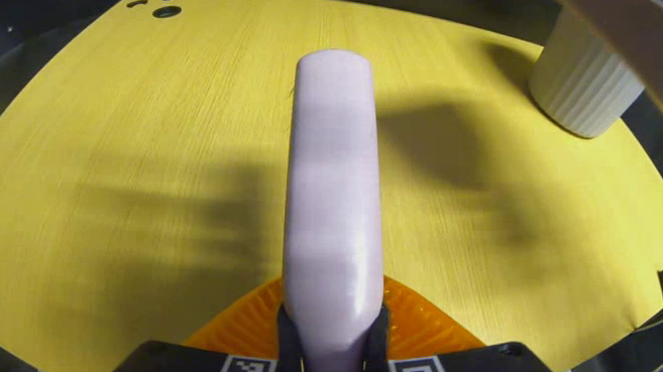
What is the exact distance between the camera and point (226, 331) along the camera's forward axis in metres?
0.094

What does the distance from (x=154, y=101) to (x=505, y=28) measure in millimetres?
704

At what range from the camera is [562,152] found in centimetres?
36.9

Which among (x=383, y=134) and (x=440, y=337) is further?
(x=383, y=134)

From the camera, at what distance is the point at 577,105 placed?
35.9cm

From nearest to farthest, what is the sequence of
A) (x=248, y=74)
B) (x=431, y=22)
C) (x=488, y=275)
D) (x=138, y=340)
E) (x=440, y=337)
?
(x=440, y=337), (x=138, y=340), (x=488, y=275), (x=248, y=74), (x=431, y=22)

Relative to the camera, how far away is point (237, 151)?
0.291m

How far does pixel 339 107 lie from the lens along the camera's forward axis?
12.5 centimetres

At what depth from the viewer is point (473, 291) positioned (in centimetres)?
24.3

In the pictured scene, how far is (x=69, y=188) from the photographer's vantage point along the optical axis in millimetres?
231

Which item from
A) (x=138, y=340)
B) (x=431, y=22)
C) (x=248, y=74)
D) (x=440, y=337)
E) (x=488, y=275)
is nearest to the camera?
(x=440, y=337)

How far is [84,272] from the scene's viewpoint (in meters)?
0.195

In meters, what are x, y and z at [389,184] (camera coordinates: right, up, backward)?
(0.053, 0.000, -0.298)

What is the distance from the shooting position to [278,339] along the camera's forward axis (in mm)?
92

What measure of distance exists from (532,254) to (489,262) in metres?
0.055

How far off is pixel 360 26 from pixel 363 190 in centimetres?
47.3

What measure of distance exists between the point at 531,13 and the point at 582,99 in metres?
0.339

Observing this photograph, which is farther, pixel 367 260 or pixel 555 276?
pixel 555 276

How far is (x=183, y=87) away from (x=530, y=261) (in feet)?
1.410

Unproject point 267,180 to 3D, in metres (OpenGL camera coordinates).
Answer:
(-0.056, 0.004, -0.279)

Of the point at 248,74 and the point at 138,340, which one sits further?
the point at 248,74

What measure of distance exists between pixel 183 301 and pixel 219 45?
369 millimetres

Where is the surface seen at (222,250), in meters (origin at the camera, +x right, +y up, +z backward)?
(-0.083, -0.059, -0.235)
